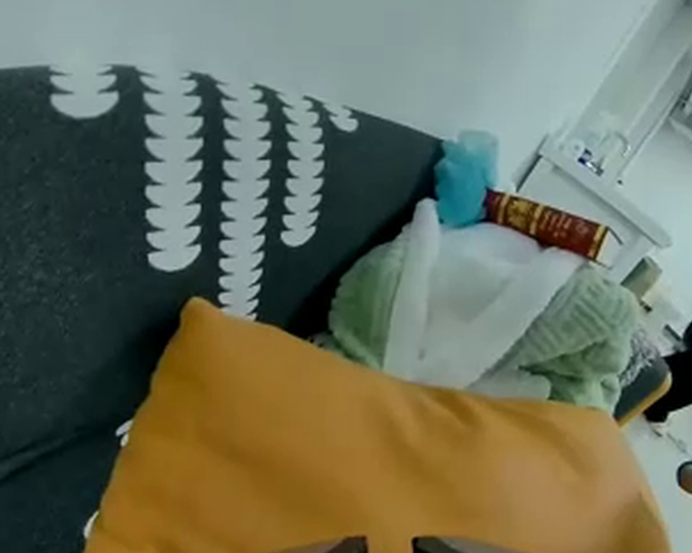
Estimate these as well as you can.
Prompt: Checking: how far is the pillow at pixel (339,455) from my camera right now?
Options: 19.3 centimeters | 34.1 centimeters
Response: 19.3 centimeters

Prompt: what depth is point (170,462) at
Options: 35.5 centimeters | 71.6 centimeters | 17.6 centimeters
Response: 17.6 centimeters

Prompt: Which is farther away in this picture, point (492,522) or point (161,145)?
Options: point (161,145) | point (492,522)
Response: point (161,145)

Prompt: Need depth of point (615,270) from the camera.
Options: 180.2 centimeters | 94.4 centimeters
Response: 94.4 centimeters

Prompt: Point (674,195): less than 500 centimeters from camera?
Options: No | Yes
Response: Yes

